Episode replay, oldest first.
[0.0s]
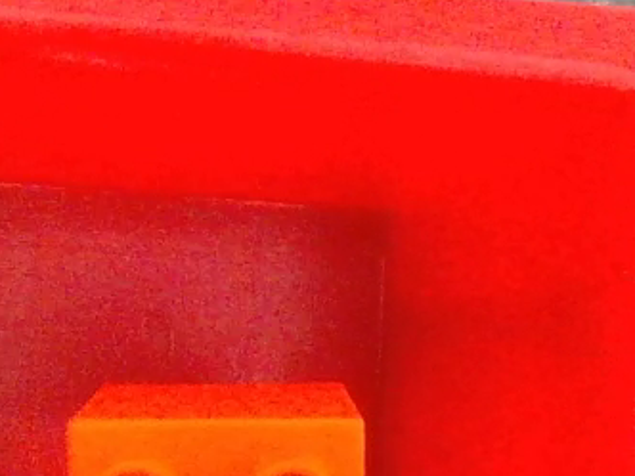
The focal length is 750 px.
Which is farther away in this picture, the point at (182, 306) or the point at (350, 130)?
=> The point at (182, 306).
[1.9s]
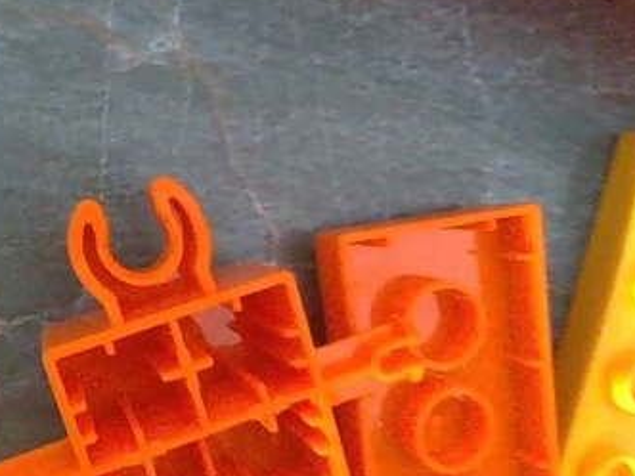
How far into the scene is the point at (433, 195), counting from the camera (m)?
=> 0.125 meters.
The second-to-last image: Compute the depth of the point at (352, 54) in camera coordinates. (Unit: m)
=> 0.081 meters.
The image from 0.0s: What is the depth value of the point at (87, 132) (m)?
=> 0.103 meters.
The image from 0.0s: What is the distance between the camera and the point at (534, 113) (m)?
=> 0.091 meters.
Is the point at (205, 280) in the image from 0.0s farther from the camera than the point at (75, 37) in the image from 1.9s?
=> Yes.
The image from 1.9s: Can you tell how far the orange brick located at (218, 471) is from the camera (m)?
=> 0.093 meters.
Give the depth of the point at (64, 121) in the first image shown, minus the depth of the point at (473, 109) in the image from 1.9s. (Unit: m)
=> -0.030 meters.
